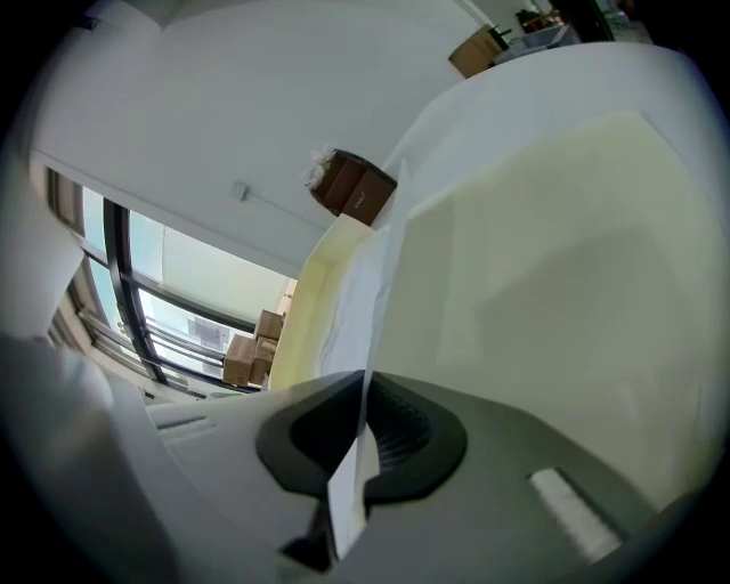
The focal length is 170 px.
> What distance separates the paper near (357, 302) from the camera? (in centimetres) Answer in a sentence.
The distance from the camera to the paper near (357, 302) is 21.6 centimetres.
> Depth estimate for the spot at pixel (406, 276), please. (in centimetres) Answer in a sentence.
The camera sees the spot at pixel (406, 276) at a depth of 16.5 centimetres.
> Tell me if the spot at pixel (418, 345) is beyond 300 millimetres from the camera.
No
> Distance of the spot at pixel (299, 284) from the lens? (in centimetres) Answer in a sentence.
The range from the camera to the spot at pixel (299, 284) is 34.8 centimetres.
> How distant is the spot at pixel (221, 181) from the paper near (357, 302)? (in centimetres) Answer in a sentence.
The estimated distance from the spot at pixel (221, 181) to the paper near (357, 302) is 103.9 centimetres.
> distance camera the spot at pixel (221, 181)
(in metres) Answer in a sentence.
The spot at pixel (221, 181) is at a depth of 0.652 metres.
